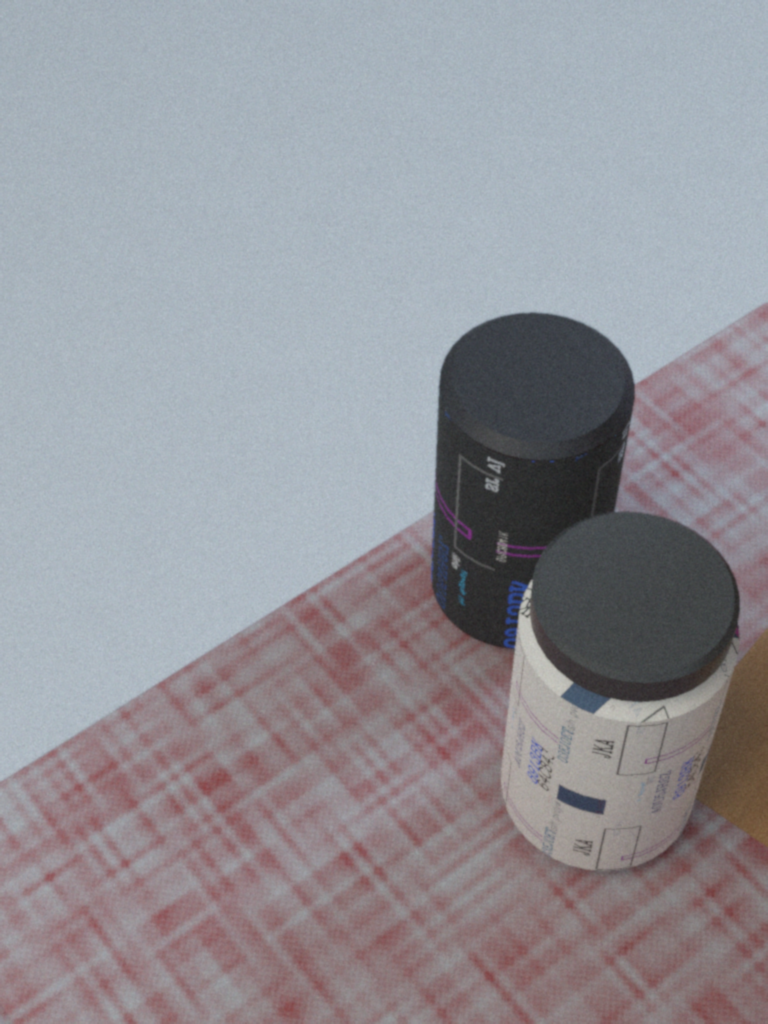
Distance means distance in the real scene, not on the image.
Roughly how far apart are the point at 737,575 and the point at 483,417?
163mm

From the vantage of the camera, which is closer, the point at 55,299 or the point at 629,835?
the point at 629,835

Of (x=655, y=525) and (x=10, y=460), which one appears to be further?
(x=10, y=460)

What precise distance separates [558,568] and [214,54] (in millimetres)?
1943

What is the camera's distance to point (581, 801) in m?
0.574

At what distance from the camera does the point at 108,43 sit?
2.369 m

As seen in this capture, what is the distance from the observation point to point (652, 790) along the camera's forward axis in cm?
56.7

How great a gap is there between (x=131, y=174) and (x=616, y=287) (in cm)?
62.3

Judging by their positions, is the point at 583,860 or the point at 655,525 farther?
the point at 583,860

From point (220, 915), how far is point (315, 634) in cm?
11.9

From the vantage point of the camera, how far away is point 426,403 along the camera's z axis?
1988 millimetres

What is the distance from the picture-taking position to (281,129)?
7.435 ft

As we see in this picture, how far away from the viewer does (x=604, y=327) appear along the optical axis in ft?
6.757

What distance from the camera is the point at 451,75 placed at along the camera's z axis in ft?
7.650

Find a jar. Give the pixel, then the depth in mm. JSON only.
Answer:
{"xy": [617, 687], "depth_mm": 521}

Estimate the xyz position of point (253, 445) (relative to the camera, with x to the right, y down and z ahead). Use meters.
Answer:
(-0.144, -0.073, 1.951)

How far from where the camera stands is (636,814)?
0.578m

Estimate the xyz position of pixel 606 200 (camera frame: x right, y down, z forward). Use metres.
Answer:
(0.275, -0.385, 2.189)
